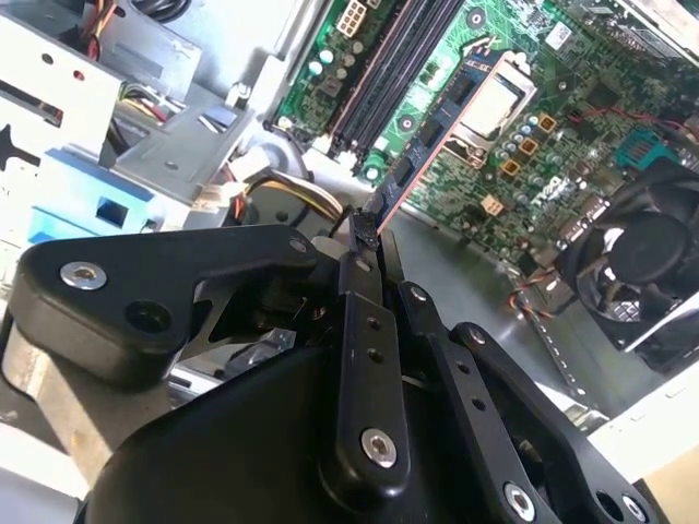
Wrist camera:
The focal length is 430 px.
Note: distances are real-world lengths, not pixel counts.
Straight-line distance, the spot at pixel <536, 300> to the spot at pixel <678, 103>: 16.4 cm.
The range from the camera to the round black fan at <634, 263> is 24.9 cm.
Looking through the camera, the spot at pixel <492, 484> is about 6.4 cm away.
